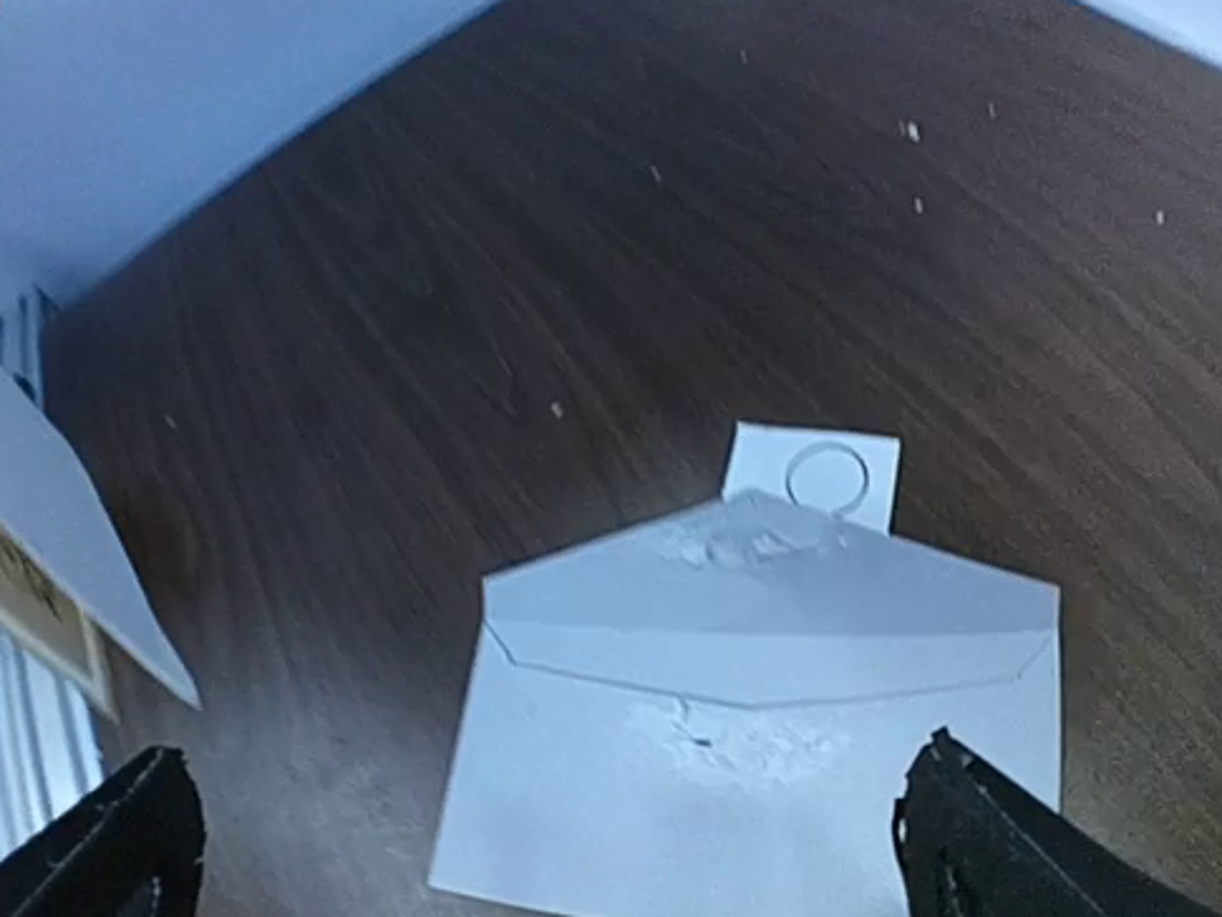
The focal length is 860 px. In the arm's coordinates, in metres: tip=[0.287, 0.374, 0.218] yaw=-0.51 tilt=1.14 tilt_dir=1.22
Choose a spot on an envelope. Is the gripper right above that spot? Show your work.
Envelope: at (754, 764)
Spot straight below the gripper: (757, 888)
Offset right in the image ≈ 0.003 m
Offset up in the image ≈ 0.045 m
Image right, in the arm's axes = (cos(yaw), sin(yaw)) = (cos(-0.51), sin(-0.51)) = (0.873, -0.488)
Image up, in the arm's axes = (-sin(yaw), cos(yaw)) = (0.488, 0.873)
Move = offset right * image right + offset up * image up = 0.003 * (0.873, -0.488) + 0.045 * (0.488, 0.873) = (0.025, 0.038) m
Target = tip + move = (0.287, 0.374) + (0.025, 0.038) = (0.312, 0.412) m
Distance to move = sqrt(0.025^2 + 0.038^2) = 0.045 m
Lined up (within 0.02 m)? 0.045 >= 0.02, so no
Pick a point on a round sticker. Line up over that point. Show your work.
Round sticker: at (817, 472)
Spot straight below the gripper: (757, 888)
Offset right in the image ≈ 0.043 m
Offset up in the image ≈ 0.155 m
Image right, in the arm's axes = (cos(yaw), sin(yaw)) = (cos(-0.51), sin(-0.51)) = (0.873, -0.488)
Image up, in the arm's axes = (-sin(yaw), cos(yaw)) = (0.488, 0.873)
Move = offset right * image right + offset up * image up = 0.043 * (0.873, -0.488) + 0.155 * (0.488, 0.873) = (0.113, 0.114) m
Target = tip + move = (0.287, 0.374) + (0.113, 0.114) = (0.400, 0.488) m
Distance to move = sqrt(0.113^2 + 0.114^2) = 0.161 m
Already lined up (within 0.02 m)? 0.161 >= 0.02, so no
